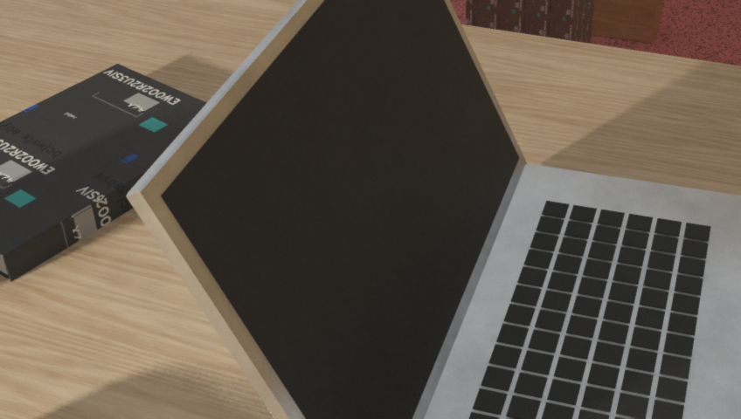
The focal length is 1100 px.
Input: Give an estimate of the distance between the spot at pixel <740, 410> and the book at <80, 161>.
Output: 49.1 centimetres
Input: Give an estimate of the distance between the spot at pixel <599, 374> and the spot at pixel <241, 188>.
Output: 24.7 centimetres
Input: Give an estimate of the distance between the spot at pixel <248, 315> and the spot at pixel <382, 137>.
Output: 17.5 centimetres
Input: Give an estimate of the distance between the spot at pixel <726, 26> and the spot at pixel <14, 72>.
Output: 241.2 centimetres
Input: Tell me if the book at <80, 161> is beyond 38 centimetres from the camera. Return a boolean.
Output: true
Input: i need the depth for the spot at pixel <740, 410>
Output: 60.3 centimetres
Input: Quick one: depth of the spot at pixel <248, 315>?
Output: 49.5 centimetres
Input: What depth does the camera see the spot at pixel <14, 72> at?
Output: 97.9 centimetres
